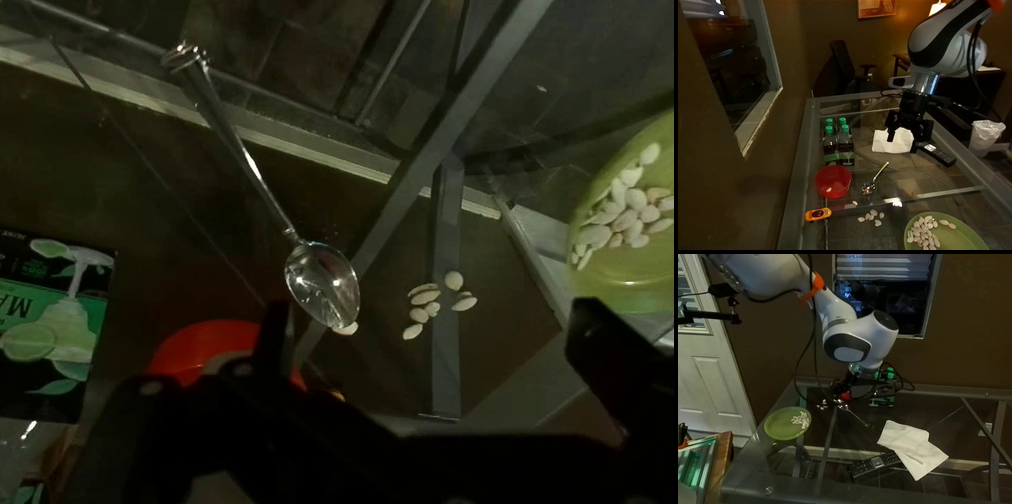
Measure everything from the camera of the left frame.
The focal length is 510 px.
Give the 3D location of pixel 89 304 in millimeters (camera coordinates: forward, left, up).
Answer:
(269, 129, -28)

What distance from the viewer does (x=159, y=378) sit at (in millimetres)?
110

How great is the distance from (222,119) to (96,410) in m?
0.285

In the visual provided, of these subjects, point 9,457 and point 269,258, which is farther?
point 269,258

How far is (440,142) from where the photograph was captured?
0.982 feet

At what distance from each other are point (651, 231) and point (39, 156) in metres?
0.371

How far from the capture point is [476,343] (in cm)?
42.6

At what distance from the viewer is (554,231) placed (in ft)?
1.164

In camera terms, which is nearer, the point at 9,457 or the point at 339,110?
the point at 9,457

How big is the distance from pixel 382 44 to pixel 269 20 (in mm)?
56

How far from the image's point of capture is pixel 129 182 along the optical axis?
11.17 inches

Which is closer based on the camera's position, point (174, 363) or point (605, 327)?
point (605, 327)

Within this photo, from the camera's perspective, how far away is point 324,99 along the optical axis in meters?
0.271

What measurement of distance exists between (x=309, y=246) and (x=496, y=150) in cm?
12.9

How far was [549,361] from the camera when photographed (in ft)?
1.503

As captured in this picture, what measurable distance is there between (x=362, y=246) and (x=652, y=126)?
0.181m

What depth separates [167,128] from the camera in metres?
0.267

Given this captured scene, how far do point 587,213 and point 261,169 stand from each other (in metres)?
0.196

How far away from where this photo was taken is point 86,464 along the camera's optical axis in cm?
8.6

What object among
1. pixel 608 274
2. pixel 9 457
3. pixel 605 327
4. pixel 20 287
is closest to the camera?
pixel 605 327

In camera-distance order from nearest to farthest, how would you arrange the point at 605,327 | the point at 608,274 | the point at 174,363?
1. the point at 605,327
2. the point at 174,363
3. the point at 608,274

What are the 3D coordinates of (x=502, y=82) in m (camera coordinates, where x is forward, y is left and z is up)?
(0.278, -0.089, 0.092)

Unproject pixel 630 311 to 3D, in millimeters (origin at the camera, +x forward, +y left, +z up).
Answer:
(379, -216, -44)
